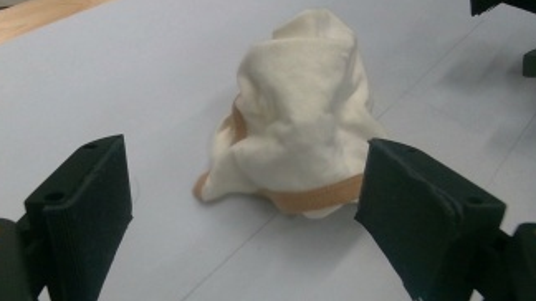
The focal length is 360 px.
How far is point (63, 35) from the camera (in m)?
0.339
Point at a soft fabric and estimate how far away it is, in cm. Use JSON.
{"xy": [298, 128], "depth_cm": 18.1}
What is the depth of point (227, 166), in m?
0.219
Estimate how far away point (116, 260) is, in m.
0.207
